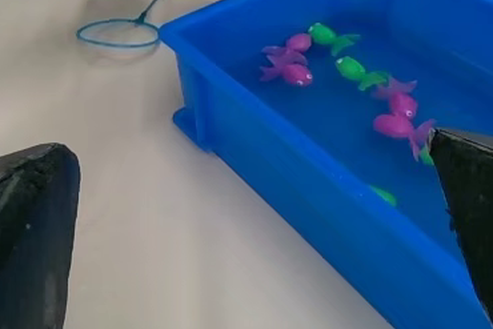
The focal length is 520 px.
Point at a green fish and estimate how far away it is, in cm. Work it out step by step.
Pixel: (324, 35)
Endpoints: (310, 34), (349, 46)
Size in the image = sqrt((349 - 310)**2 + (46 - 34)**2) = 41 px
Actual size ~ 3.2 cm
Depth = focal length * actual size / size in the image = 520 * 3.2 / 41 = 40.6 cm
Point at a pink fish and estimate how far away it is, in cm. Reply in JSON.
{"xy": [392, 125], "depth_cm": 32.3}
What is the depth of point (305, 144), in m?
0.253
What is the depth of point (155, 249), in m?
0.299
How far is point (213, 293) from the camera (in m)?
0.277
